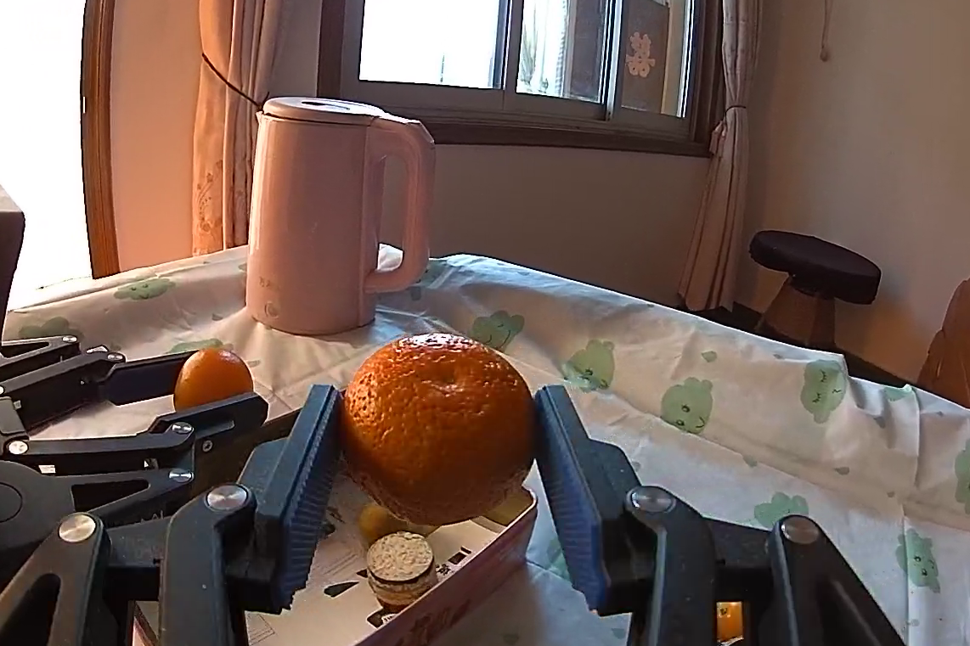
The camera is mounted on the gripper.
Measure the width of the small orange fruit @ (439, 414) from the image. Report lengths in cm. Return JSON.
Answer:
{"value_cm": 4.1}
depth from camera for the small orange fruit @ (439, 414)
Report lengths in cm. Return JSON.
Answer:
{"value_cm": 10.2}
